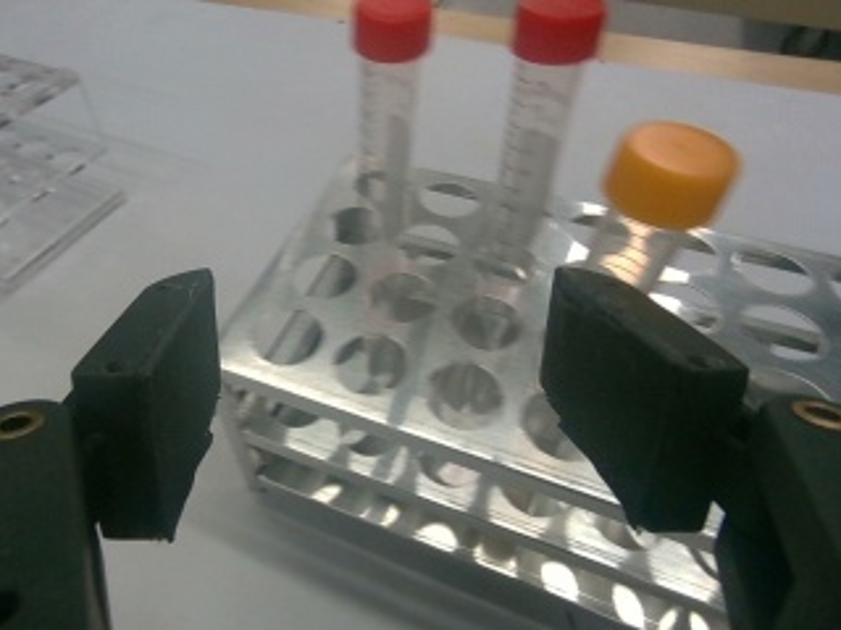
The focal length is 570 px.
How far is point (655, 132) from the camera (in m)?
0.105
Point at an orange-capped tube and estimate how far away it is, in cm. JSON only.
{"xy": [676, 164], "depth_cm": 9.9}
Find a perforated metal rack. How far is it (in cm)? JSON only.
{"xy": [390, 416], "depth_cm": 13.1}
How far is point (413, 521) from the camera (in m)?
0.171
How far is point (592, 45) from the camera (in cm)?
13.4
